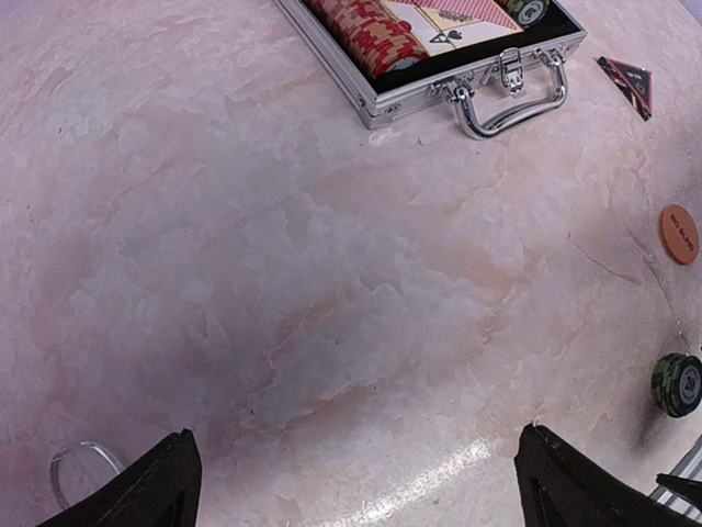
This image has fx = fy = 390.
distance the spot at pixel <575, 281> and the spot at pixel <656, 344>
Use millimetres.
87
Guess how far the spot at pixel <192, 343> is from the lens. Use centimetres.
19.8
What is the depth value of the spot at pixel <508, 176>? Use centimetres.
23.1
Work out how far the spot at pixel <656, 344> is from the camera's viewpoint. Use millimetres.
211
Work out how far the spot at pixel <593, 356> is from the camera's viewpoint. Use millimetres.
207
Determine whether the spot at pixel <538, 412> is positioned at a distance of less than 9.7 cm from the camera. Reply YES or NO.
NO.
